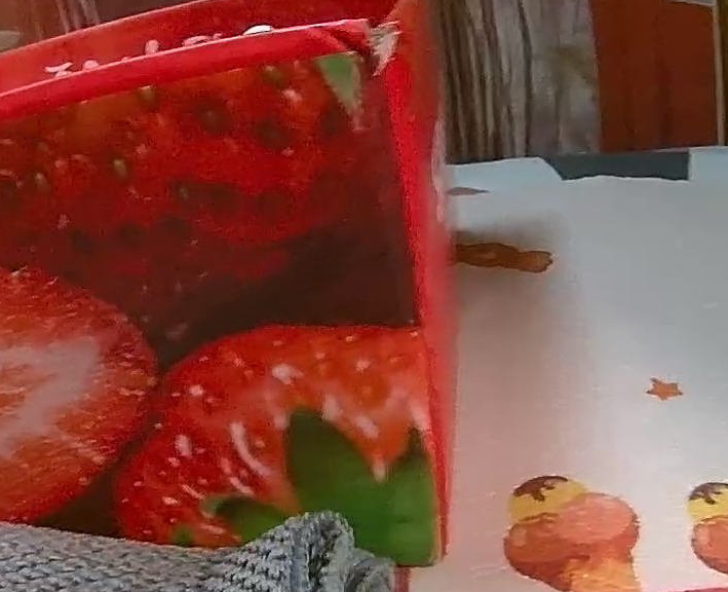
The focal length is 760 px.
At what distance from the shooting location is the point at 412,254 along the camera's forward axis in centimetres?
15.0

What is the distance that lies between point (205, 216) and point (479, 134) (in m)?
0.52

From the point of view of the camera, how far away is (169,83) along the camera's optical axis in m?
0.14

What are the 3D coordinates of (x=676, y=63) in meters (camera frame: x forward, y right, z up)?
(0.586, 0.262, 0.202)

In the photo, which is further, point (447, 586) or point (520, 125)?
point (520, 125)

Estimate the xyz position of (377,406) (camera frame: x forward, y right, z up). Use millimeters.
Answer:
(166, 3, -24)

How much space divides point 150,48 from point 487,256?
0.631 feet

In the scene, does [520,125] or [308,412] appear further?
[520,125]

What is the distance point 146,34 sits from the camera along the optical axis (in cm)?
36.0

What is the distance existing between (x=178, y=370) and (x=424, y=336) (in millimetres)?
55

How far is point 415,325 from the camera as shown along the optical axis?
0.512 ft

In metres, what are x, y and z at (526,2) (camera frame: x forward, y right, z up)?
(0.582, 0.134, 0.240)

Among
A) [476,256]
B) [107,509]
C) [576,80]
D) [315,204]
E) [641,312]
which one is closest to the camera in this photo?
[315,204]

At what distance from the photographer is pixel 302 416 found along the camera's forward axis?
16.9 centimetres

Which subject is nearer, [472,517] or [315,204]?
[315,204]

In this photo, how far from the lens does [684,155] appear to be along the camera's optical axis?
0.49 m

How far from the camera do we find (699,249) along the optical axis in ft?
1.13

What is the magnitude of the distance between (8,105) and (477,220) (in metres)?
0.29

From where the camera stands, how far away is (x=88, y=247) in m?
0.15

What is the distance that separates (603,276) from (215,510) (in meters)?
0.21

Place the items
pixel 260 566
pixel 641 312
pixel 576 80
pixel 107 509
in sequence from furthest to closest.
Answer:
1. pixel 576 80
2. pixel 641 312
3. pixel 107 509
4. pixel 260 566

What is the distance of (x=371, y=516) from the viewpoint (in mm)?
180

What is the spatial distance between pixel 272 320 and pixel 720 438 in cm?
15.0
